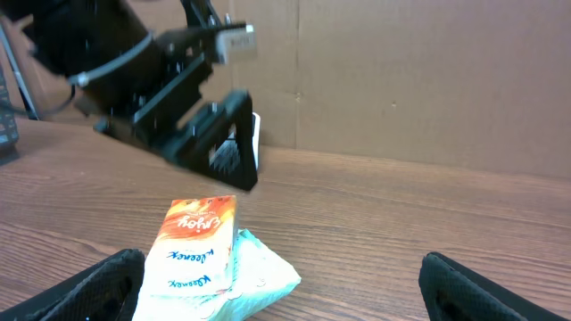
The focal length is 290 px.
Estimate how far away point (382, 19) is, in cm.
51.1
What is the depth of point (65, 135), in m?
0.73
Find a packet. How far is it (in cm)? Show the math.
Location: (189, 263)
Edges: (153, 246), (232, 246)
Size in pixels = 232 − 153 = 79 px
True size ≈ 5.1 cm
Depth = focal length × true size ÷ size in pixels = 290 × 5.1 ÷ 79 = 18.7 cm
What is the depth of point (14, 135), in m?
0.59
